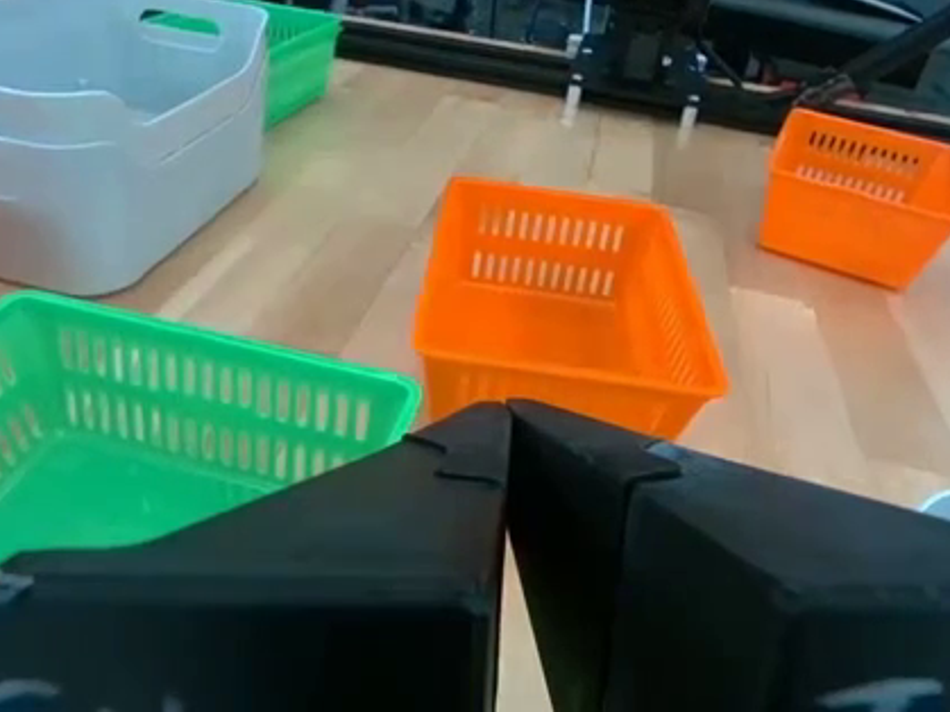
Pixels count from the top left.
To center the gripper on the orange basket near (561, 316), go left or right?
Right
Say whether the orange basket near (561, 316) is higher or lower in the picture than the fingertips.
Higher
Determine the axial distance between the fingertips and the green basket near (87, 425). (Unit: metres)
Approx. 0.14 m
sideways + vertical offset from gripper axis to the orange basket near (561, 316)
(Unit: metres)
Right 0.05 m / down 0.08 m
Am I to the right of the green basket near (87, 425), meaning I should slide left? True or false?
True
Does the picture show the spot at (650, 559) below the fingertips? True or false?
True
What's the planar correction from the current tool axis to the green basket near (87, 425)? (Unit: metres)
Left 0.14 m / down 0.08 m
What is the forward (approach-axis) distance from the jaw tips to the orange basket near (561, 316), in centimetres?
Approx. 26 cm
